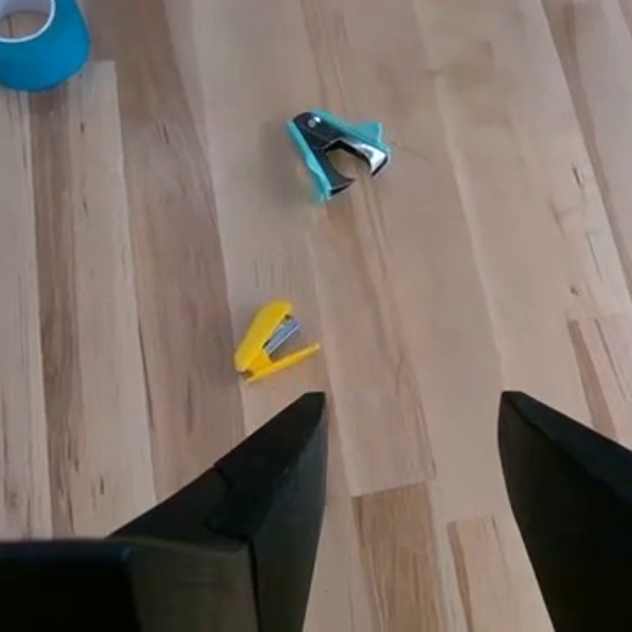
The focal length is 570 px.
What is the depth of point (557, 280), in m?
0.321
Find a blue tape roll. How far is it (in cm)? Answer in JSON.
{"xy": [30, 62], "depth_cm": 28.2}
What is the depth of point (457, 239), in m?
0.318
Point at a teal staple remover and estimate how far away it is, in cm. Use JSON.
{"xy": [323, 134], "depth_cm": 30.4}
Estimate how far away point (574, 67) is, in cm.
36.3
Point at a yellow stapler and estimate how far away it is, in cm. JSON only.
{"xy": [276, 325], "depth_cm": 27.3}
